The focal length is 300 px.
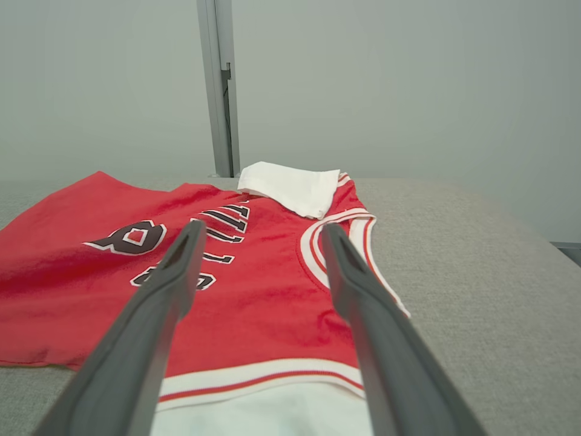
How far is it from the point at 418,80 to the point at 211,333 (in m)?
0.651

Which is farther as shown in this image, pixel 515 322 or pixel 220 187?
pixel 220 187

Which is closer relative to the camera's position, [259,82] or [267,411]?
[267,411]

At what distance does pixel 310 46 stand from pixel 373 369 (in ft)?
2.146

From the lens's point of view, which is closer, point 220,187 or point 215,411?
point 215,411

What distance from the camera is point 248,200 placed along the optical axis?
33.1 cm

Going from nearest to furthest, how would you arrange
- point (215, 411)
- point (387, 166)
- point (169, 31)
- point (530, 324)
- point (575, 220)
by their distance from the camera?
point (215, 411) < point (530, 324) < point (169, 31) < point (387, 166) < point (575, 220)

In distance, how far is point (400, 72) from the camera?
624 millimetres

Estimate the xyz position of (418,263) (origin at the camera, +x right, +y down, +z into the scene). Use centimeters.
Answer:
(11.8, 4.2, 28.4)

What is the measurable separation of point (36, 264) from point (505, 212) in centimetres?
50.9

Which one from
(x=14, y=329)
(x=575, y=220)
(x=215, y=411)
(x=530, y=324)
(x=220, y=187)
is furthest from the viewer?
(x=575, y=220)

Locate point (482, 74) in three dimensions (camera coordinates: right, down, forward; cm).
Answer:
(39.2, -29.5, 62.2)

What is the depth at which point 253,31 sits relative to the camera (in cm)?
58.3

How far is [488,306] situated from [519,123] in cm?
61.6

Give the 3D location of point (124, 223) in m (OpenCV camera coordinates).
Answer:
(-0.180, 0.005, 0.306)

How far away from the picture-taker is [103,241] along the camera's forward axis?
0.792 ft

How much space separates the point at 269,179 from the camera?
0.347 m

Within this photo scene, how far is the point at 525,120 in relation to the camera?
66.8cm

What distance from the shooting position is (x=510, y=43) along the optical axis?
592 millimetres

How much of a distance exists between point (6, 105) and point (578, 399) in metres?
1.048

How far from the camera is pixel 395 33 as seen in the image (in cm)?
58.6

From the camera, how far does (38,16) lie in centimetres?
55.0

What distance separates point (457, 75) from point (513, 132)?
193mm
